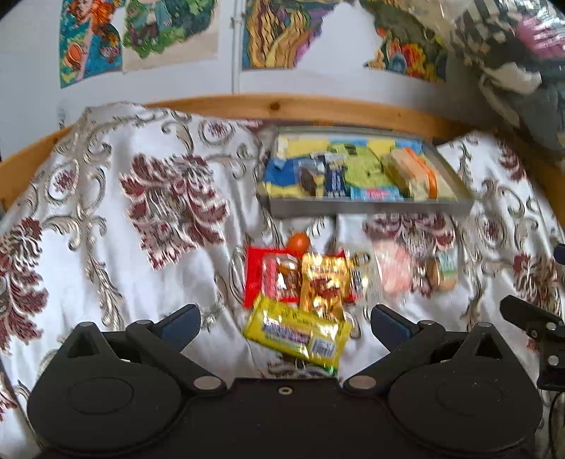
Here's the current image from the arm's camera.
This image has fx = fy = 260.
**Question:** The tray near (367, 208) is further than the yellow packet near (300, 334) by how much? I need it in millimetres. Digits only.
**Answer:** 113

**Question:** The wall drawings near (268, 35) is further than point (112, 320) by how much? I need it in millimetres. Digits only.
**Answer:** 233

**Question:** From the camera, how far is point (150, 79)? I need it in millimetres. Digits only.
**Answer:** 505

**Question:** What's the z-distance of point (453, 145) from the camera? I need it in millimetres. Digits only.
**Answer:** 484

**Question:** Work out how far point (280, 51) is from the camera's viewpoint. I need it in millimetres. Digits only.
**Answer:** 496

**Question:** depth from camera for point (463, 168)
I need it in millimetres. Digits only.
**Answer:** 448

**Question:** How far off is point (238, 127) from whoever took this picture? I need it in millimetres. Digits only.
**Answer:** 459

